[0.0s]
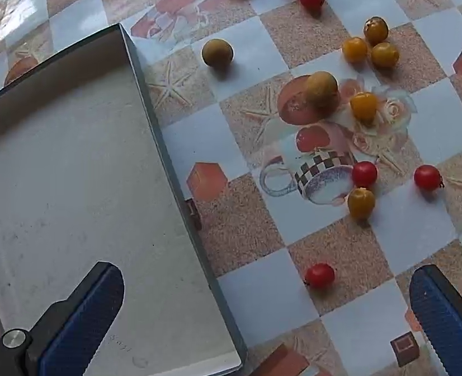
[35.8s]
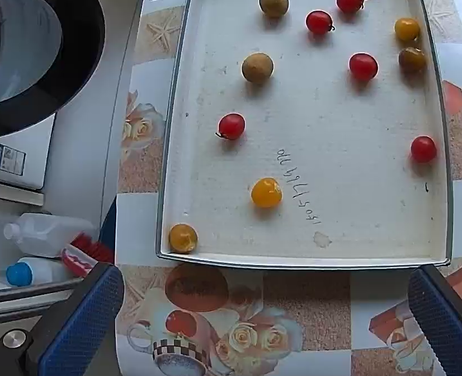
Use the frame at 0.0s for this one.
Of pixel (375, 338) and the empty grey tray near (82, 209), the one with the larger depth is the empty grey tray near (82, 209).
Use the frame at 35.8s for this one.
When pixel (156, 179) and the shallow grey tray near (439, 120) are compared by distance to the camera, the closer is the shallow grey tray near (439, 120).
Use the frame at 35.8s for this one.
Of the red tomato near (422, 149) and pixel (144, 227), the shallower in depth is the red tomato near (422, 149).
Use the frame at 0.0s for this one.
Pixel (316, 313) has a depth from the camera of 9.8 inches.
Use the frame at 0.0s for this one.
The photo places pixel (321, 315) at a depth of 9.7 inches.
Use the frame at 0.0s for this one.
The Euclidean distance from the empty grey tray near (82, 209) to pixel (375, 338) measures 10.3 inches.
